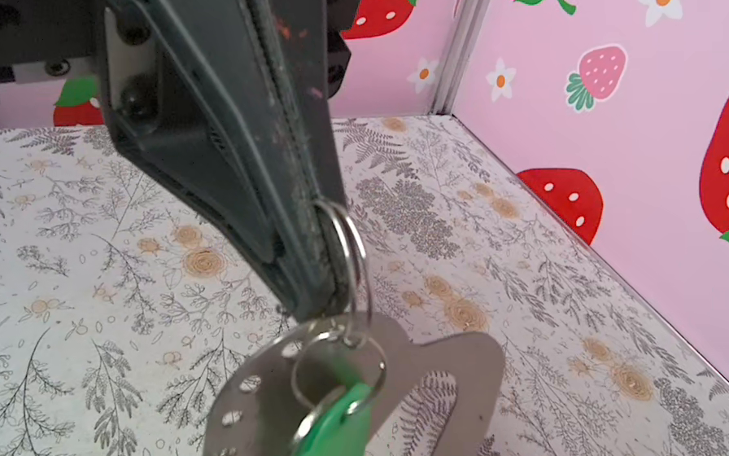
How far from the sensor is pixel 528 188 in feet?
2.73

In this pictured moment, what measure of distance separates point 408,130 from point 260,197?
0.76 metres

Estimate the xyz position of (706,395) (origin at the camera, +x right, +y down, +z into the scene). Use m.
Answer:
(0.344, 0.156, 0.564)

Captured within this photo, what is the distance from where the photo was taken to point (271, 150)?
0.10m

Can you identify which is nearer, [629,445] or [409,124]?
[629,445]

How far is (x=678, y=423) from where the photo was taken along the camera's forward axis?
1.732 feet

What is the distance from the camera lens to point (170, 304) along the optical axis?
1.598 ft

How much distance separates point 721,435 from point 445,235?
1.060ft

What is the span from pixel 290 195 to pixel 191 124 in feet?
0.16

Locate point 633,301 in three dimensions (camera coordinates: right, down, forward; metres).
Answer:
(0.316, 0.079, 0.653)

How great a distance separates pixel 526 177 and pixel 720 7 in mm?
328

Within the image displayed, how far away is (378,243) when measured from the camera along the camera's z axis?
2.035 feet

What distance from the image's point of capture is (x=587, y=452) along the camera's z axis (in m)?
0.48

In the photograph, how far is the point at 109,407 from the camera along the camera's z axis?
40.7 centimetres

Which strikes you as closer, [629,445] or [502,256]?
[629,445]

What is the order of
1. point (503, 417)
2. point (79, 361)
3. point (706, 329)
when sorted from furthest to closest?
point (706, 329), point (503, 417), point (79, 361)

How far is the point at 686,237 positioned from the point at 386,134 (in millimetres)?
408

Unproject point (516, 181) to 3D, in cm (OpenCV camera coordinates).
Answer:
(22.2, -6.5, 80.2)

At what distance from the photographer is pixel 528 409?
0.50 m

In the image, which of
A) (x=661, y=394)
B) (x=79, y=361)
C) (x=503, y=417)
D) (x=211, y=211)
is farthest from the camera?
(x=661, y=394)

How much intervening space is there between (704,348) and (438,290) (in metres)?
0.32

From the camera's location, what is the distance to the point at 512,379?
0.52 m

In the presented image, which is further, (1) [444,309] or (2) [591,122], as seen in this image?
(2) [591,122]
